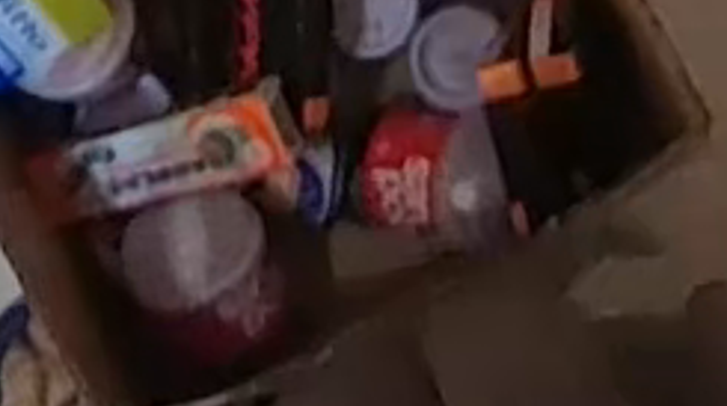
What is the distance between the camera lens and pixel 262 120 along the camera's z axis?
2.817 feet

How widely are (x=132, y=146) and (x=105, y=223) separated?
0.161ft

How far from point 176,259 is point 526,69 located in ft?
0.669

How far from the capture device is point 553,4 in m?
0.878

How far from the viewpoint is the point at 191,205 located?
2.933ft

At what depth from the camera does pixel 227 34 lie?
0.917 meters

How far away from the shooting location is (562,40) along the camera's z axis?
86.8cm

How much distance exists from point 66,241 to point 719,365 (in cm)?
54.4

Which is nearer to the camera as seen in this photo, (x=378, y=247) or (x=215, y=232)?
(x=215, y=232)

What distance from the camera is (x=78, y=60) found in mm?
852

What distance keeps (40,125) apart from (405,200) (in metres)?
0.213

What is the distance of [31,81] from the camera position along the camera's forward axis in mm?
849

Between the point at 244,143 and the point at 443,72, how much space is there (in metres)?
0.124

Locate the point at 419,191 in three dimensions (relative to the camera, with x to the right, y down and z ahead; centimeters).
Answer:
(3.0, -0.6, 90.6)

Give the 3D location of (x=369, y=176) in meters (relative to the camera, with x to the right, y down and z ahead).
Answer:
(0.003, -0.015, 0.921)

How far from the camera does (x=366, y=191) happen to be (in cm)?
92.7

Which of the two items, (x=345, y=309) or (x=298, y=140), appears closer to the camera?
(x=298, y=140)

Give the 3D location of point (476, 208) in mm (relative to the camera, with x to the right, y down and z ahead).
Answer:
(59, 3, 895)

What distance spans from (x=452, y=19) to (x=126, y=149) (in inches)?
7.60

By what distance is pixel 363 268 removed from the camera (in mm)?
993

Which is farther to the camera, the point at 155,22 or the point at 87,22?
the point at 155,22
